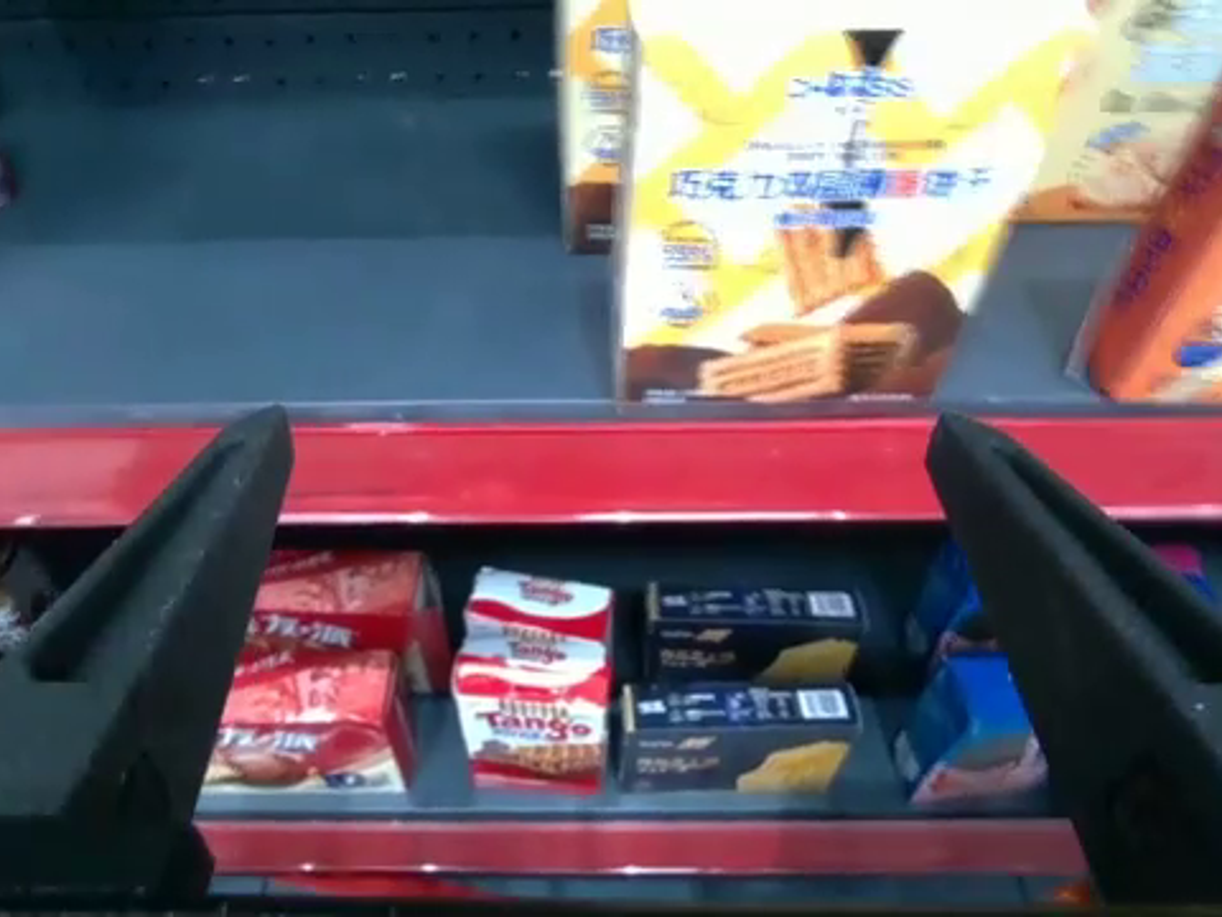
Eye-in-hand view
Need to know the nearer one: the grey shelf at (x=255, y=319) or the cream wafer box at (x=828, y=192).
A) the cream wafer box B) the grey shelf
A) the cream wafer box
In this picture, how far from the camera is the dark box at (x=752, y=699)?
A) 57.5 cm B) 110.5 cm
A) 57.5 cm
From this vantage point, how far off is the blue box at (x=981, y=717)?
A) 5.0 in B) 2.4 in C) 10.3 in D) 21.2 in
D) 21.2 in
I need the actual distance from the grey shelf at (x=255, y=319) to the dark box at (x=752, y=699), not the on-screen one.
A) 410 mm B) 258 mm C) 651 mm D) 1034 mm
A) 410 mm
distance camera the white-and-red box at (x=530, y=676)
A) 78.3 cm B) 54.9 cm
B) 54.9 cm
